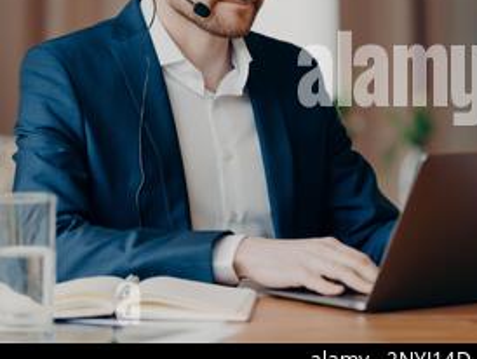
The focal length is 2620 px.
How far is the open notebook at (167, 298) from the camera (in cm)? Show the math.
Endpoints: (53, 297), (256, 300)
Physical span ≈ 25.2 cm
Span in pixels = √((256 − 53)² + (300 − 297)²) = 203 px
Distance from the camera = focal length × physical span ÷ span in pixels = 2620 × 25.2 ÷ 203 = 325.2 cm
